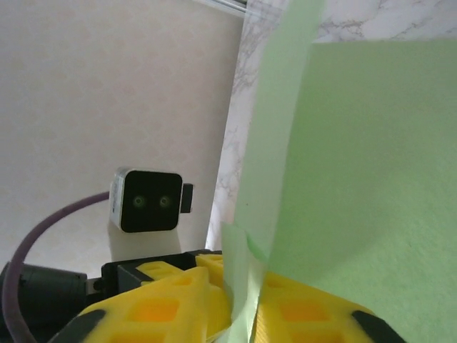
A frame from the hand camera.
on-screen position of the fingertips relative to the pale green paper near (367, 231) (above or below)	Below.
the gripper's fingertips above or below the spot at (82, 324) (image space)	Above.
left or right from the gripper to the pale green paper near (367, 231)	Right.
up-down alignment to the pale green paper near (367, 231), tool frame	Down by 2 in.
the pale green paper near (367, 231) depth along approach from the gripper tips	4 in.
